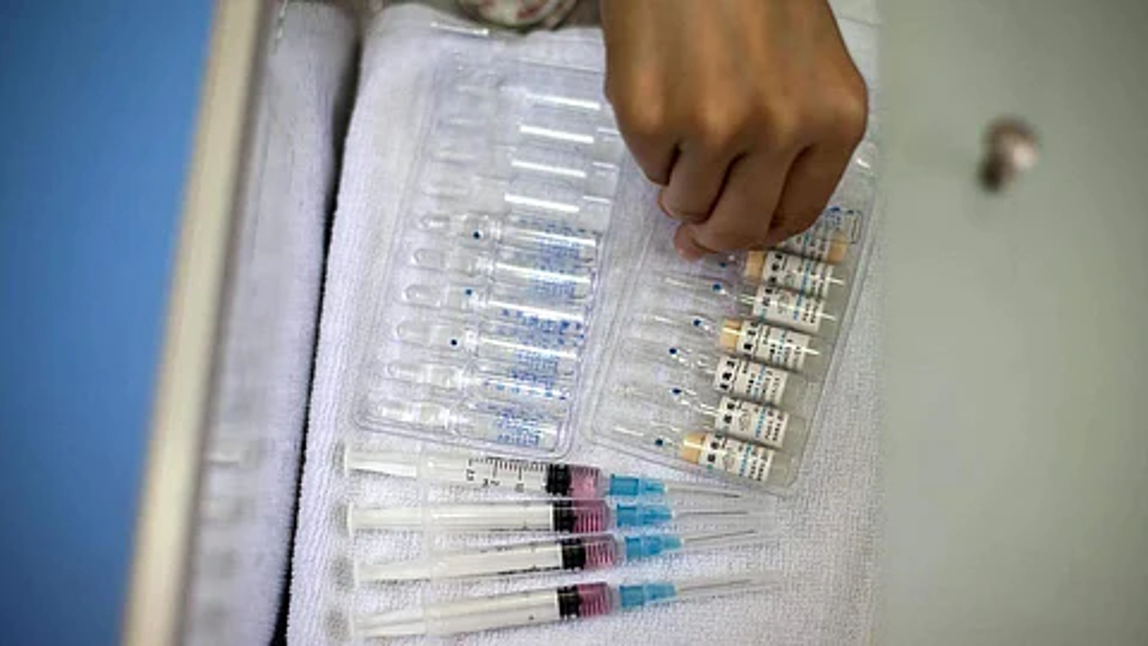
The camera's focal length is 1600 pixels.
Of the two, the syringe near 548,606 and the metal knob near 1008,151, the one nearest the camera is the syringe.
The longest side of the metal knob near 1008,151 is approximately 27 mm.
The longest visible dimension of the clear blister pack near 493,259 is 126 mm.
A grasp on the clear blister pack near 493,259 requires a jaw opening of about 68 mm.
